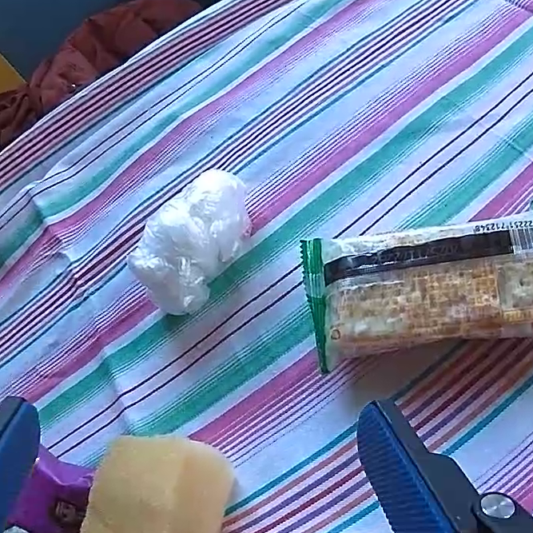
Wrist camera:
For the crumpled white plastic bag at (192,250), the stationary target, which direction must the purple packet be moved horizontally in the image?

right

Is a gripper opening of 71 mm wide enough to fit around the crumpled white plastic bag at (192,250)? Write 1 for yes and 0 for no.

1

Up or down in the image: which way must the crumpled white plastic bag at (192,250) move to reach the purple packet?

down

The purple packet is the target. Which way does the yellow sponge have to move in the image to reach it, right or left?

left

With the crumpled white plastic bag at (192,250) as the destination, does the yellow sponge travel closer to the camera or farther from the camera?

farther

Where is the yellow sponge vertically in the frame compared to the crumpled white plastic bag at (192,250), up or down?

down

